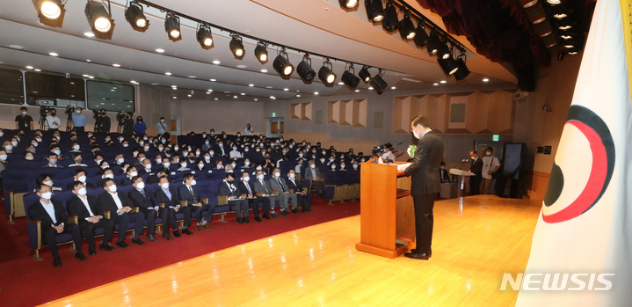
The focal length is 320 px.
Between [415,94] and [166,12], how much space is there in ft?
35.7

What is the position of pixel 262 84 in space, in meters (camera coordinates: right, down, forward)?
(-2.19, -2.83, 13.18)

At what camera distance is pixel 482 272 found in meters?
3.30

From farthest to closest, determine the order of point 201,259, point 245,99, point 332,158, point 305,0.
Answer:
point 245,99
point 332,158
point 305,0
point 201,259

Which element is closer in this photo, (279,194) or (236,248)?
(236,248)

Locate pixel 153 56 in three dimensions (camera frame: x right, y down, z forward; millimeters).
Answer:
(-4521, -2688, 8977)

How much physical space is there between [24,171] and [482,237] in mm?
7856

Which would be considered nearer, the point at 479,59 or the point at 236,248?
the point at 236,248

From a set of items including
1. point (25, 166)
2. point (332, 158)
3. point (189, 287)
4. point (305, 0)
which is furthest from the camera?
point (332, 158)

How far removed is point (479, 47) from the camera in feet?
18.4

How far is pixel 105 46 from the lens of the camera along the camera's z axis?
795 centimetres

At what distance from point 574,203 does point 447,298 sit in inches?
92.7

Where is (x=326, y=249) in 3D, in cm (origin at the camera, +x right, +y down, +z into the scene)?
(13, 117, 393)

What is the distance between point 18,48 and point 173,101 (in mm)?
11260

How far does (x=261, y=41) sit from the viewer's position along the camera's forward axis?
22.3ft

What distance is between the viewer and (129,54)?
8.67 meters

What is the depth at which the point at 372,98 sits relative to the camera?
15.7 m

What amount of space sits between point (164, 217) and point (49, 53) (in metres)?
6.77

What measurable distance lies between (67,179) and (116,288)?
4.20 meters

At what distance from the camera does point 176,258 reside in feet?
15.3

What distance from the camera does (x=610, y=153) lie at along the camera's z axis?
67 cm

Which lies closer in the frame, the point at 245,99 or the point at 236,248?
the point at 236,248

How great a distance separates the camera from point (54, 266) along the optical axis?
4207mm
